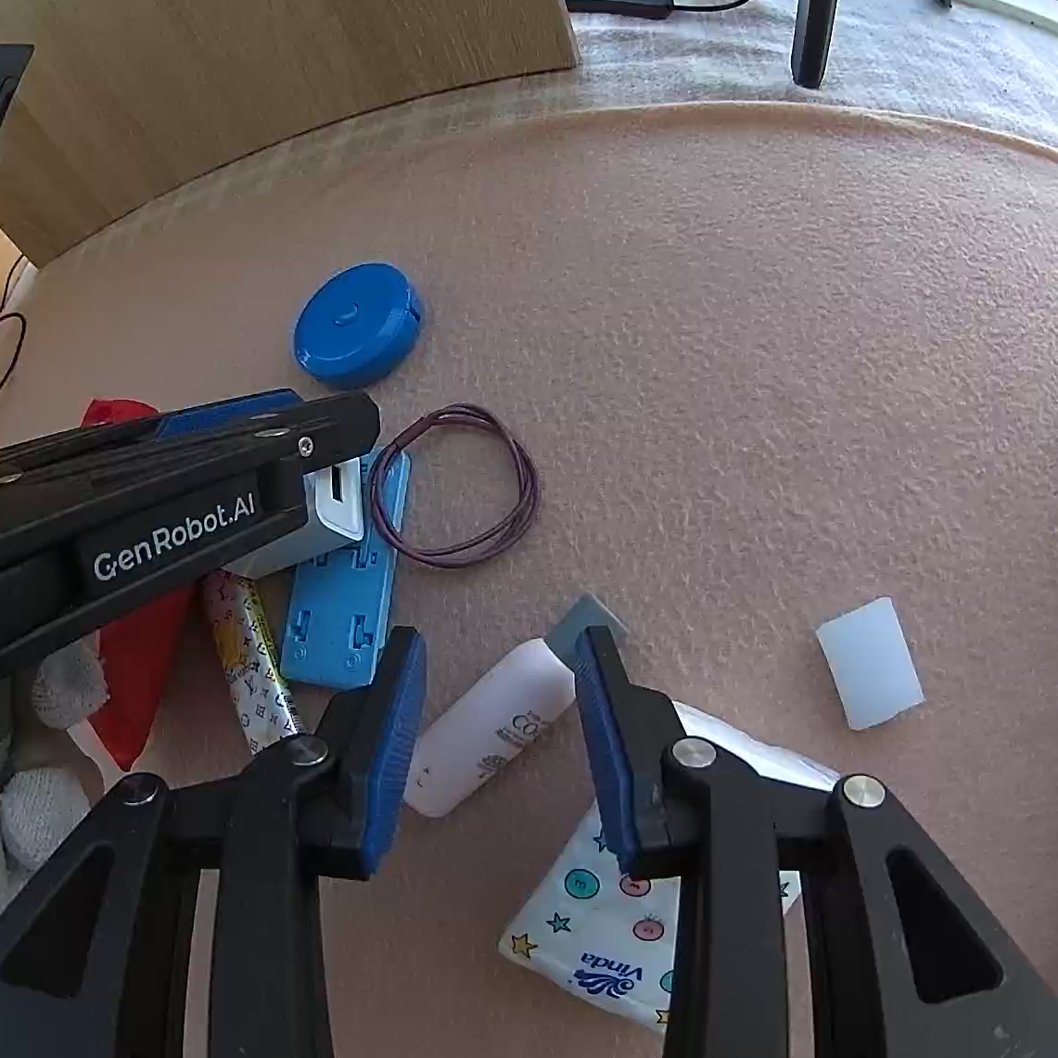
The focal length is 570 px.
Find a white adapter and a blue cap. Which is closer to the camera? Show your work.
White adapter: pixel (333, 490), depth ≈ 16.1 cm
Blue cap: pixel (358, 327), depth ≈ 19.0 cm
Comparison: 16.1 < 19.0
Answer: white adapter
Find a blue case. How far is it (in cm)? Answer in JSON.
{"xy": [343, 591], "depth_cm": 16.8}
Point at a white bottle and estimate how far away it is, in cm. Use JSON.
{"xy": [513, 704], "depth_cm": 13.0}
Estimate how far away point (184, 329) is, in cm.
25.5
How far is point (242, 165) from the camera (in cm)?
29.8
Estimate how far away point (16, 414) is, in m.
0.321
